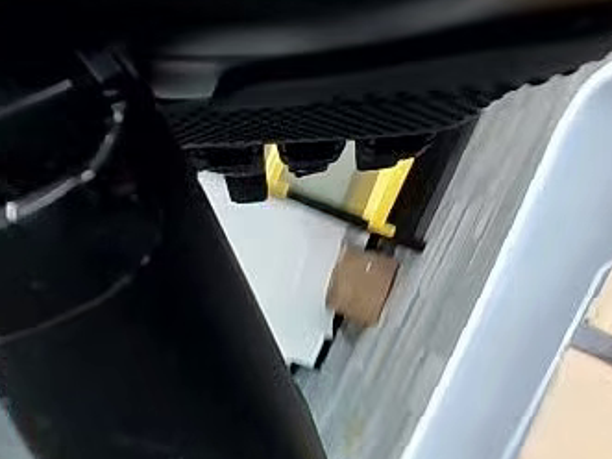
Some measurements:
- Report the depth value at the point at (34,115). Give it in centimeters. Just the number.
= 5.4
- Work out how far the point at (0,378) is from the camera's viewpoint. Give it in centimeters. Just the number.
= 5.9
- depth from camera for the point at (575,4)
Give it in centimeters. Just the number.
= 5.9
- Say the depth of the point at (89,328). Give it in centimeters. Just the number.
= 5.7
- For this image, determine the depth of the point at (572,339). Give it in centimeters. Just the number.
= 49.9
